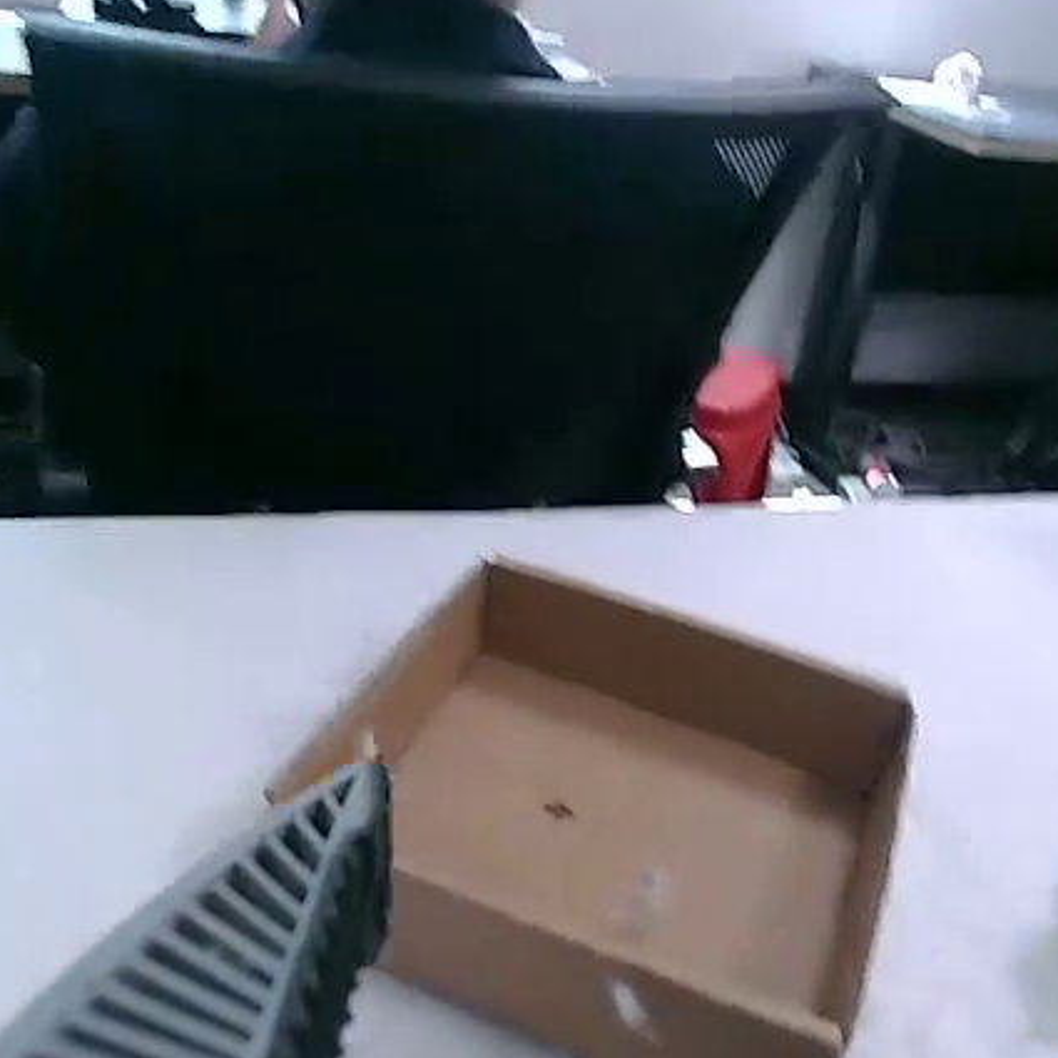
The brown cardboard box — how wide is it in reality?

160mm

